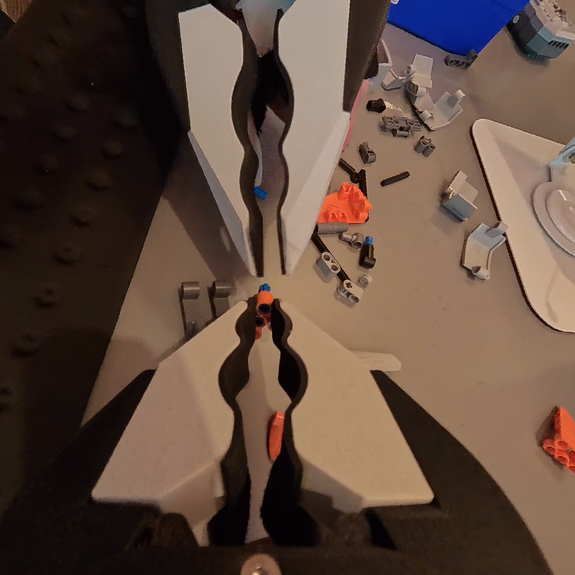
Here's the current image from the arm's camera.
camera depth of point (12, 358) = 12 centimeters
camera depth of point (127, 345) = 16 centimeters
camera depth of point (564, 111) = 48 centimeters
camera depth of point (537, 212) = 34 centimeters
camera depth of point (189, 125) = 15 centimeters
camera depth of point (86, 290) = 15 centimeters
